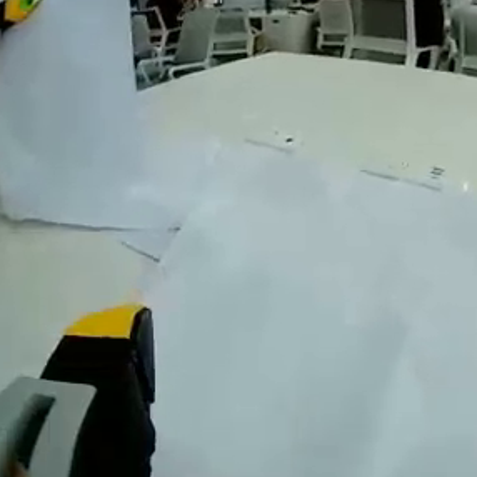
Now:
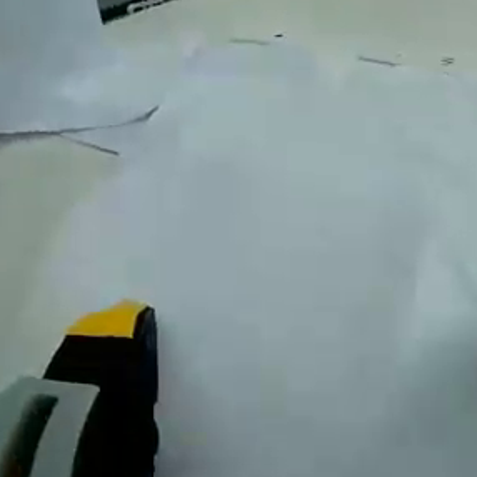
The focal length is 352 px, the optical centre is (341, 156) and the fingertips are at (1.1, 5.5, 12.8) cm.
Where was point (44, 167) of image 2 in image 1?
[81, 260]
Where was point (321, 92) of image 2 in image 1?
[327, 210]
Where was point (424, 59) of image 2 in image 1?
[417, 163]
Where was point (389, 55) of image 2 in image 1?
[388, 168]
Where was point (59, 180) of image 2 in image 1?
[95, 276]
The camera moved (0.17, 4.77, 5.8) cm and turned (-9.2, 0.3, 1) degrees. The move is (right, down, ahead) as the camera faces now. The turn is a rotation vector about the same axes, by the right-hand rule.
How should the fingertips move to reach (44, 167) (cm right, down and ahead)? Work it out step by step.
Match in image 1: (81, 260)
Lens distortion: too large to triangulate
Depth ≈ 18.6 cm
Right of the camera ≈ -21.4 cm
Down from the camera ≈ 0.8 cm
From the fingertips = (right, down, depth) - fingertips = (-21.4, 0.8, 18.6) - (1.1, 5.5, 12.8) = (-22.5, -4.7, 5.8) cm
Between the fingers? no
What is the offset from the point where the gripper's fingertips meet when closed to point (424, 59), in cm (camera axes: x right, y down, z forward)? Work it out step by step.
Match in image 1: (417, 163)
Lens distortion: too large to triangulate
Depth ≈ 33.5 cm
Right of the camera ≈ 8.3 cm
Down from the camera ≈ -9.8 cm
From the fingertips = (right, down, depth) - fingertips = (8.3, -9.8, 33.5) - (1.1, 5.5, 12.8) = (7.2, -15.3, 20.7) cm
Between the fingers? no
